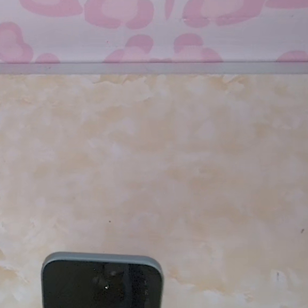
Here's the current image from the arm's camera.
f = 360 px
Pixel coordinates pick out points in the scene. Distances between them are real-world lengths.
Q: Straight-line distance, pixel 201,210 to pixel 86,257?
A: 20 centimetres
Q: Along the viewing direction, how far away is pixel 170,278?
A: 34 centimetres
Q: what is distance of pixel 86,257 to the camera
A: 20 centimetres
Q: Compute the depth of pixel 201,210 in camera coordinates.
A: 38 centimetres
Q: Say the depth of pixel 220,69.
A: 48 centimetres
Q: Please tell me the depth of pixel 180,209 as seen from the camera.
A: 38 centimetres
Q: Distance of pixel 45,267 from camera < 37 centimetres?
A: yes
Q: Say the depth of pixel 73,22.
A: 44 centimetres
